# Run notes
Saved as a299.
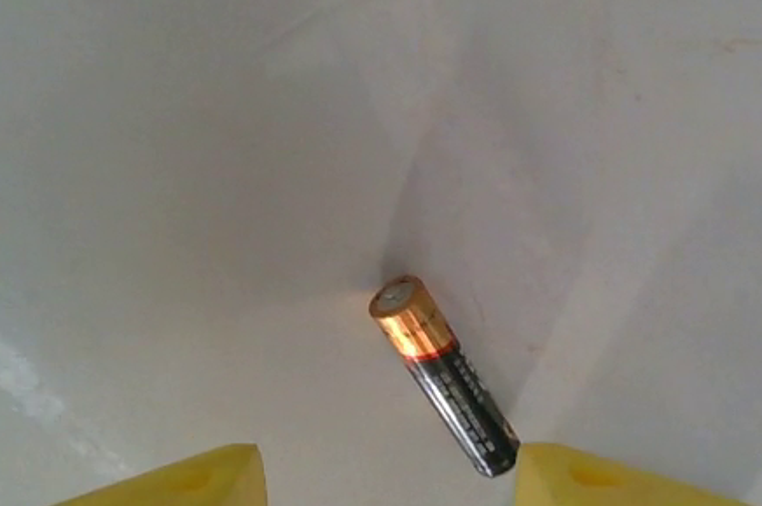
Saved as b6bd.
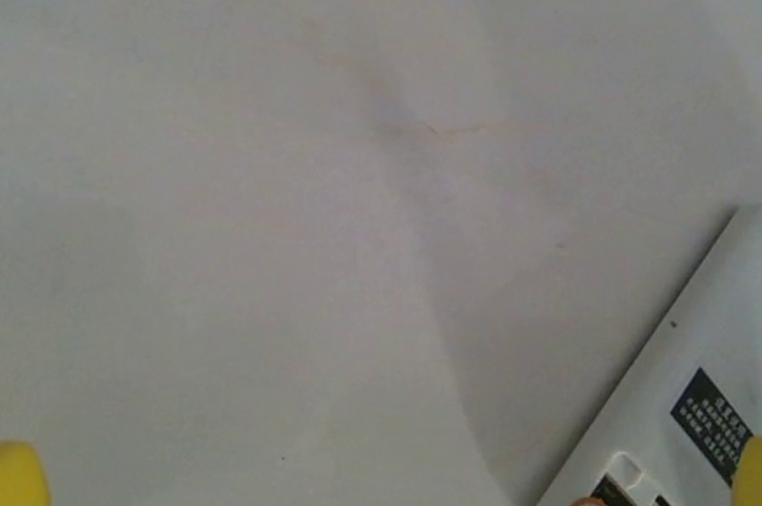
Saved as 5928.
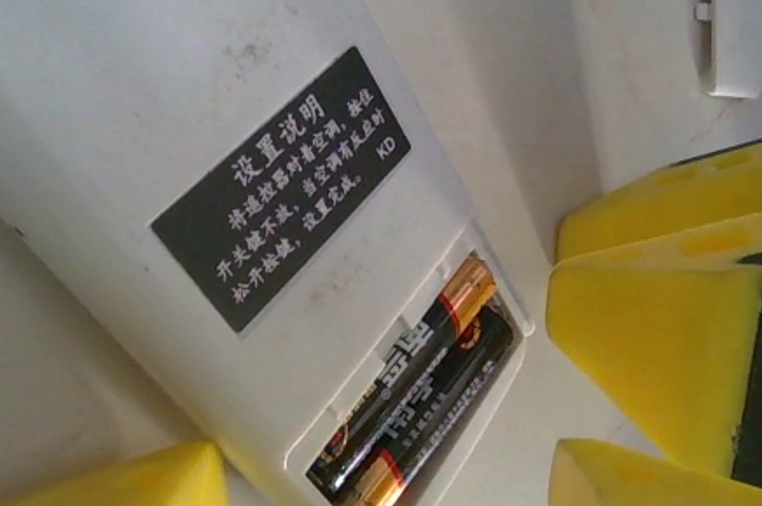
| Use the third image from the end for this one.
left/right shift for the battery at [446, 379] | 1 cm right |
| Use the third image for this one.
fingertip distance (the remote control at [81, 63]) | 6 cm |
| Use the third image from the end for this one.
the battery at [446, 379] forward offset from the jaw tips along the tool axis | 3 cm |
